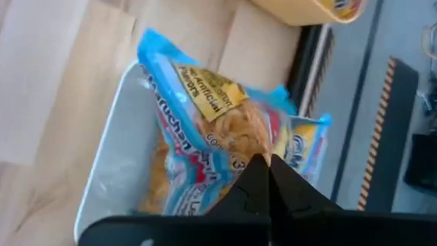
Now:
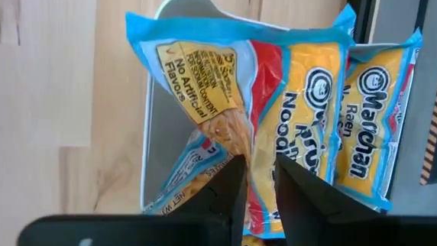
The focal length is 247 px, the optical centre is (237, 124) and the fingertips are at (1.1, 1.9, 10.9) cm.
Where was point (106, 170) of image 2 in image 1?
[41, 192]
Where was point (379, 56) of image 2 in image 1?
[300, 127]
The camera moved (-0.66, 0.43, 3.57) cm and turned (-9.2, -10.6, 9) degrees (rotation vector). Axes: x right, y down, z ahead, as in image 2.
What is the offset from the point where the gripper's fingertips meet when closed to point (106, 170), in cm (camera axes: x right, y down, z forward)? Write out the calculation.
In image 1: (41, 192)
Lens distortion: small, but the shift is too small to rely on once the turn is undone
Depth by eye ≈ 20.1 cm
Right of the camera ≈ -10.8 cm
Down from the camera ≈ 3.8 cm
Offset = (right, down, depth) - fingertips = (-10.8, 3.8, 20.1) - (1.1, 1.9, 10.9) = (-11.9, 1.9, 9.2) cm
Between the fingers? no
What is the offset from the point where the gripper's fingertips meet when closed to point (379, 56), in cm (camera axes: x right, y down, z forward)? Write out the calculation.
In image 1: (300, 127)
Lens distortion: small
With the camera's turn undone = (300, 127) rotated by (9.2, 10.6, -9) degrees = (349, 71)
Disparity in x = 349 - 379 = -30 px
Pixels from centre = 349 - 237 = 112 px
Depth = (focal length × move right - pixels from centre × move ahead) / disparity = (247 × (-0.66) - 112 × 3.57) / (-30) = (-163.02 - 399.84) / (-30) = -562.86 / (-30) = 18.8 cm
Right of the camera = (x - centre x) × depth / focal length = (379 - 237) × 18.8 / 247 = 10.8 cm
Down from the camera = (y - centre y) × depth / focal length = (56 - 124) × 18.8 / 247 = -5.2 cm
Offset = (right, down, depth) - fingertips = (10.8, -5.2, 18.8) - (1.1, 1.9, 10.9) = (9.7, -7.1, 7.9) cm
Between the fingers? no
